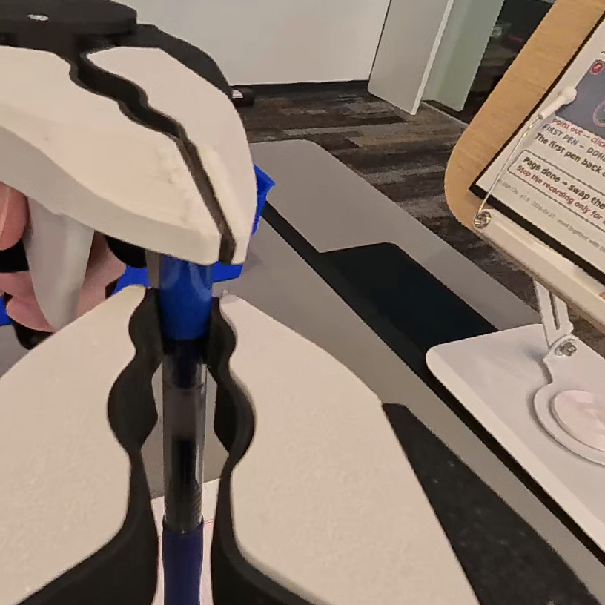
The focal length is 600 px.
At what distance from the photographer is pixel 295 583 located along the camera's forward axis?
6.6 cm

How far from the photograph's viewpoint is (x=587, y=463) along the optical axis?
0.47 metres

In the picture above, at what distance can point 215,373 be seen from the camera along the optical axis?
11.4 cm

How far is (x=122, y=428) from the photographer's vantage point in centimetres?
8.7

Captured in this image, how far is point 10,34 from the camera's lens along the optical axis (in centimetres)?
15.3

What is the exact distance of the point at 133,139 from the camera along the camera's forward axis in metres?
0.11
